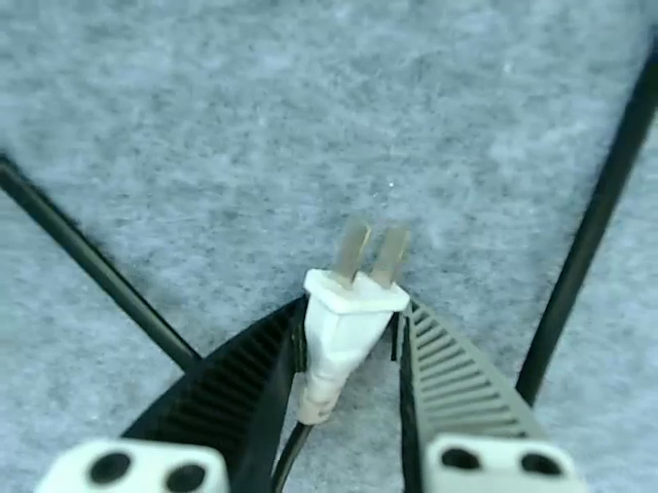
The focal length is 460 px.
closest between the spot at pixel column 577, row 43 and the white plug seen at column 355, row 298	The spot at pixel column 577, row 43.
sensor-to-spot at pixel column 427, row 70 distance	8.5 cm.
the spot at pixel column 607, row 194 vs the spot at pixel column 625, row 422 farther	The spot at pixel column 625, row 422.
